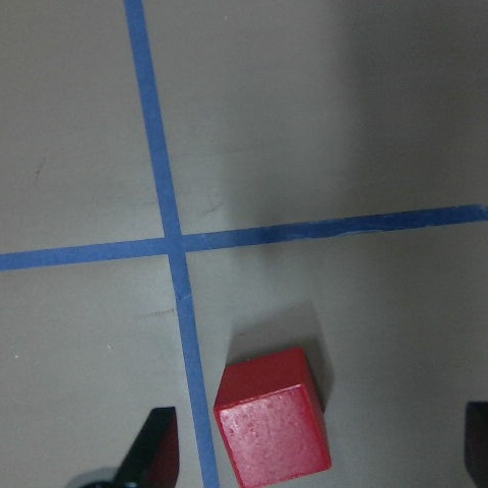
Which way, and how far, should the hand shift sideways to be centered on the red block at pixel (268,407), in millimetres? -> 18 mm left
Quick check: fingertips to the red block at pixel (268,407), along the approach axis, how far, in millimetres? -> 65 mm
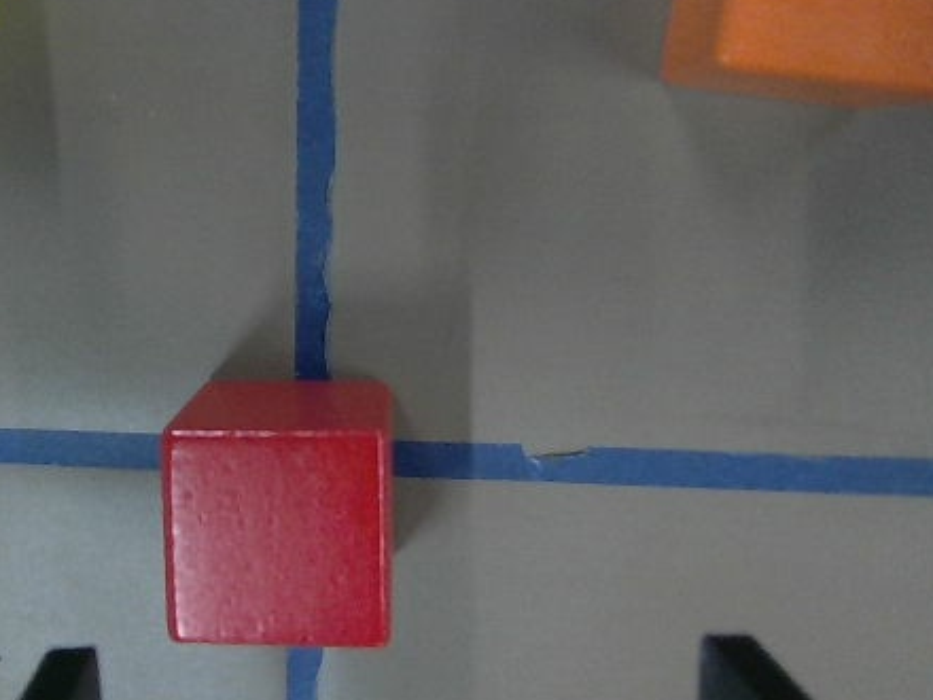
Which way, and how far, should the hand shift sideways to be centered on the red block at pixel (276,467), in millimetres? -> 22 mm left
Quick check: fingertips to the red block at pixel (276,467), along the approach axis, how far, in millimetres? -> 52 mm
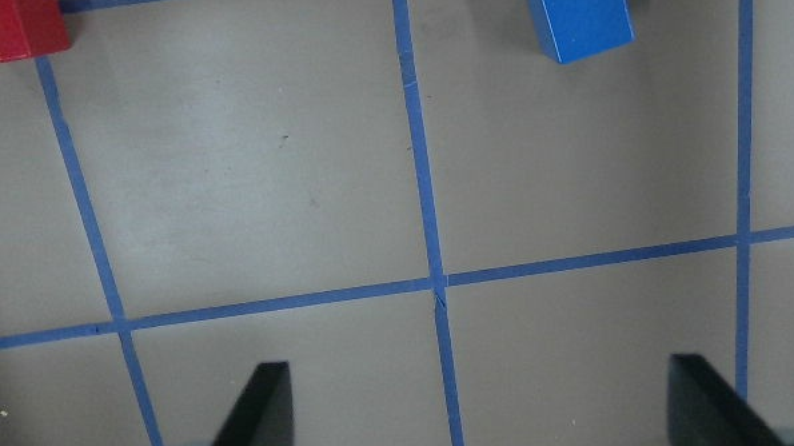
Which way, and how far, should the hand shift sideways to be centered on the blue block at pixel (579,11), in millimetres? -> 79 mm right
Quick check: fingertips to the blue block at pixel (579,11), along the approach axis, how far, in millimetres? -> 229 mm
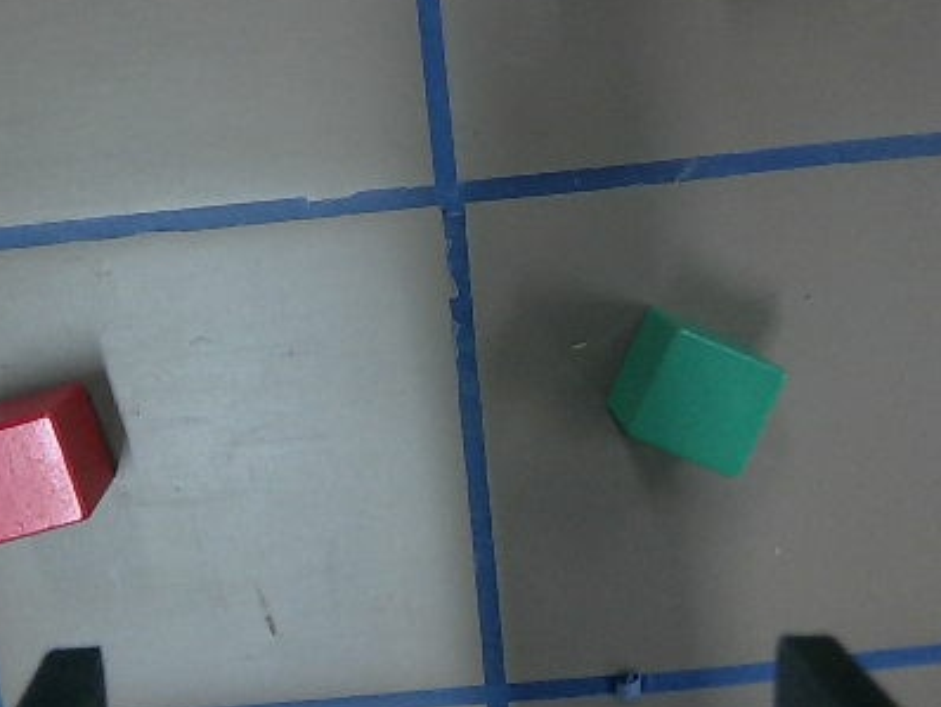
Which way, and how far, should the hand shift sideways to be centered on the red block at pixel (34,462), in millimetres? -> 144 mm left
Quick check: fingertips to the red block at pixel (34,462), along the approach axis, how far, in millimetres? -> 294 mm
